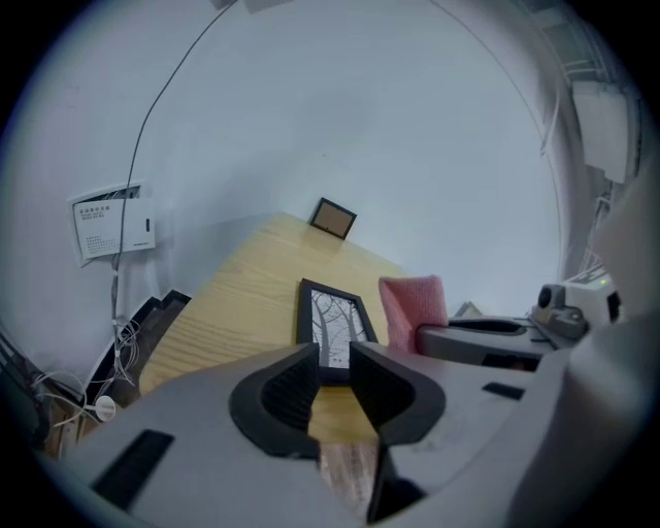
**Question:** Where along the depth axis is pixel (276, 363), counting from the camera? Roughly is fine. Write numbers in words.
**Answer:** three inches

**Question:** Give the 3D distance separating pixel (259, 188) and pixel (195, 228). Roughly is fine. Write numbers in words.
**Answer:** thirteen inches

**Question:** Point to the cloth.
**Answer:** (415, 303)

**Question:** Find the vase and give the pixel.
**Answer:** no vase in view

